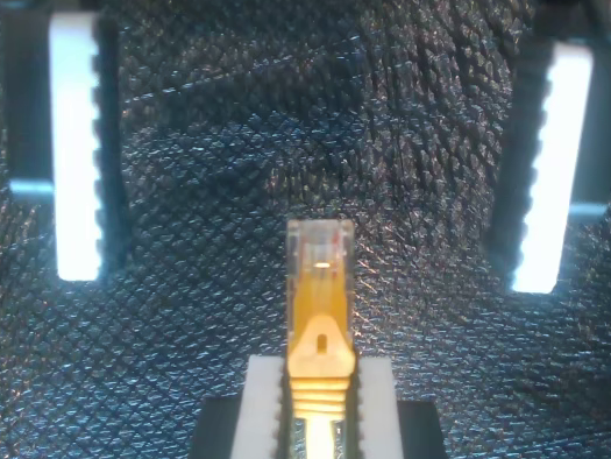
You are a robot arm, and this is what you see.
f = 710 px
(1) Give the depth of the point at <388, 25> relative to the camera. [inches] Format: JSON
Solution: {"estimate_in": 17.7}
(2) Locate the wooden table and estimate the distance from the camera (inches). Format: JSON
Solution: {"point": null, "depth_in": null}
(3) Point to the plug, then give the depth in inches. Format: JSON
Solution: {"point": [318, 248], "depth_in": 5.1}
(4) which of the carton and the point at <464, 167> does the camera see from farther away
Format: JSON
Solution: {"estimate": null}
